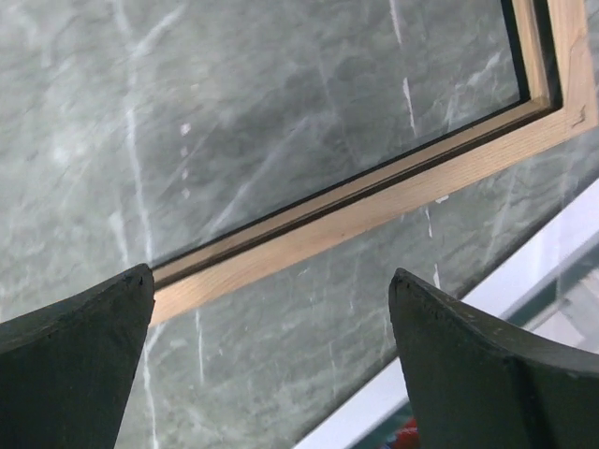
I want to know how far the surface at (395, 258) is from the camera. 0.214m
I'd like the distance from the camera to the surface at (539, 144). 0.180m
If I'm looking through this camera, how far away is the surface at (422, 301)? 0.114m
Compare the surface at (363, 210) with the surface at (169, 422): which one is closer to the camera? the surface at (363, 210)
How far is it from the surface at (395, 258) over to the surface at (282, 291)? 0.062m
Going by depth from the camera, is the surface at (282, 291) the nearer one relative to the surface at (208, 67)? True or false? false
